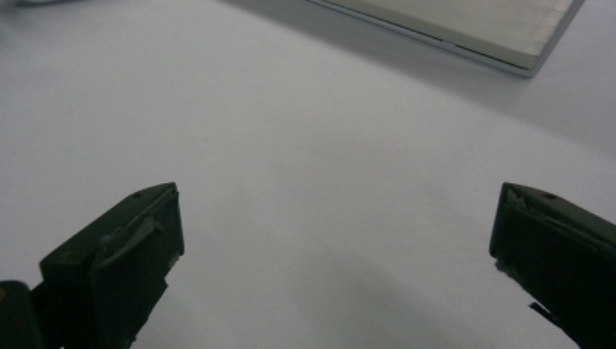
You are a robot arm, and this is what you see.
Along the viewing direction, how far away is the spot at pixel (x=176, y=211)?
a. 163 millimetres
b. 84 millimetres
b
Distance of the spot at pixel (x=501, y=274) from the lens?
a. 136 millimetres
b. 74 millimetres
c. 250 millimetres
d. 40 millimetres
a
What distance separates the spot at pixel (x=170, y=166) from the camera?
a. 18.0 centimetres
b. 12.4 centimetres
a
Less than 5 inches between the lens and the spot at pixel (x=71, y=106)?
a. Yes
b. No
b
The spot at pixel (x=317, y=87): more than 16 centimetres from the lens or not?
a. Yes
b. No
a
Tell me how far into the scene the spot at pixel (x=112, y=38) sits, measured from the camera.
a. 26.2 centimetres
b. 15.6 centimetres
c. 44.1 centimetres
a
